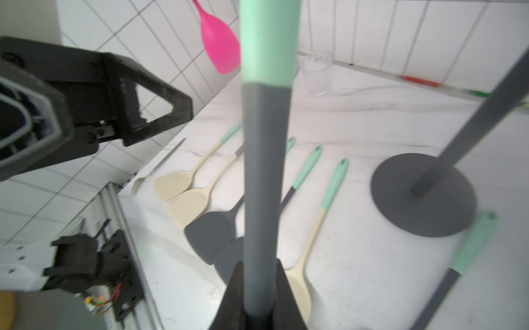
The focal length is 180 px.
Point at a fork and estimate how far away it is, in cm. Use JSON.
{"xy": [140, 180], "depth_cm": 57.8}
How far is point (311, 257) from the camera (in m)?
0.328
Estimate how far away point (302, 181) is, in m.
0.397
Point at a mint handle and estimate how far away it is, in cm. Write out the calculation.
Pixel: (311, 161)
Edges: (294, 188), (321, 145)
Span in pixels = sqrt((321 - 294)**2 + (188 - 145)**2) = 51 px
Actual span ~ 11.4 cm
Depth = focal length * actual span / span in pixels = 180 * 11.4 / 51 = 40.2 cm
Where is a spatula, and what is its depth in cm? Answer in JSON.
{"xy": [171, 183], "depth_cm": 49.4}
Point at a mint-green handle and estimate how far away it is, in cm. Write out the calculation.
Pixel: (340, 171)
Edges: (324, 209), (346, 158)
Span in pixels = sqrt((346 - 324)**2 + (209 - 158)**2) = 56 px
Actual span ~ 11.3 cm
Depth = focal length * actual span / span in pixels = 180 * 11.3 / 56 = 36.3 cm
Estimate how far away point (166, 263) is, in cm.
42.1
